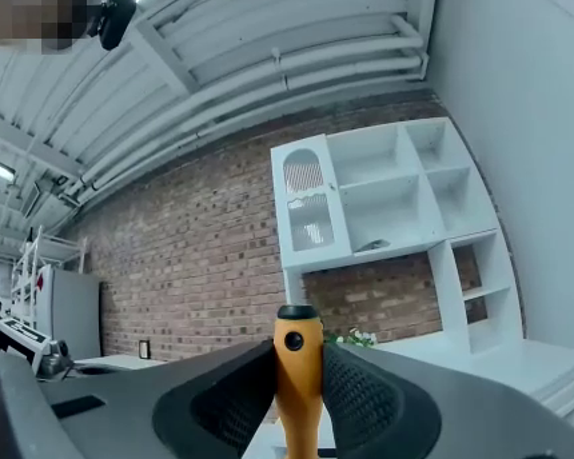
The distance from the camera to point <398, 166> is 3 ft.
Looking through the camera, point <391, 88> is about 5 ft away.
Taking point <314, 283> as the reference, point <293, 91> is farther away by 1 ft.
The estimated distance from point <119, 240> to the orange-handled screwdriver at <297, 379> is 8 ft.
